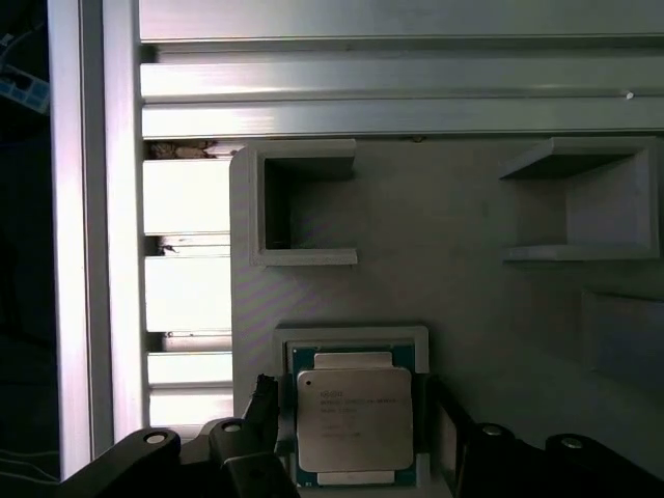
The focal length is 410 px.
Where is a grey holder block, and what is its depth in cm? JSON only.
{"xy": [588, 204], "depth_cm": 15.0}
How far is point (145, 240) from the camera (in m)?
0.170
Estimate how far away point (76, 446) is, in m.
0.167
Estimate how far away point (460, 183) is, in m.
0.163
